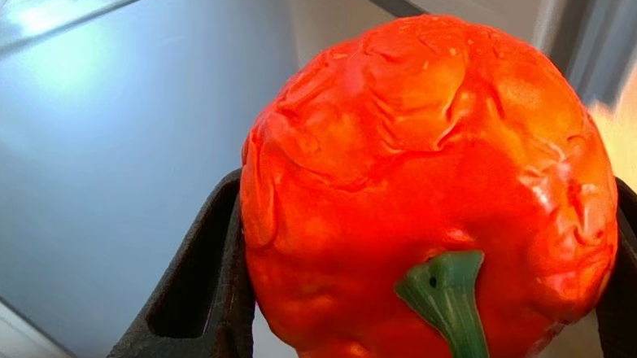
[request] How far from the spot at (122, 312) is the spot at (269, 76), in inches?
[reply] 21.2in.
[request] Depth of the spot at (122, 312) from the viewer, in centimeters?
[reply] 105.9cm.
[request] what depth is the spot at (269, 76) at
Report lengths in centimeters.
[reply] 95.3cm.
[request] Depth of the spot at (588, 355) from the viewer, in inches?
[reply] 41.7in.
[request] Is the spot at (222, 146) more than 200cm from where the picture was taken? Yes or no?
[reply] No.
